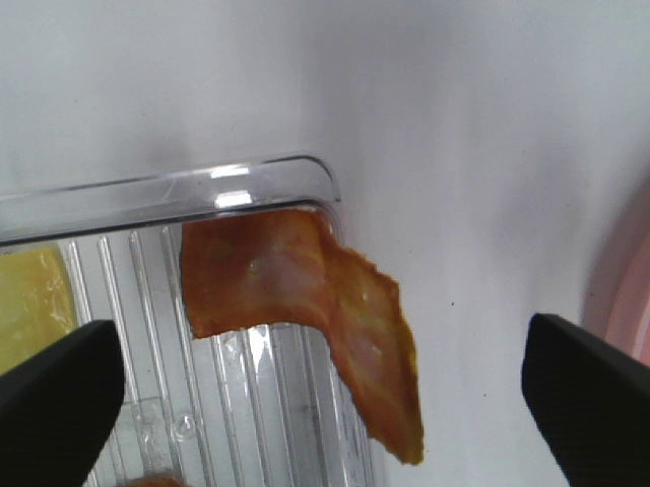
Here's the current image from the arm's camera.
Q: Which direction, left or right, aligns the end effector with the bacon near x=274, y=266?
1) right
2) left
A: 2)
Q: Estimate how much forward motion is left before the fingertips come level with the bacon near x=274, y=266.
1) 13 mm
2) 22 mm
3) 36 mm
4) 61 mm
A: 4)
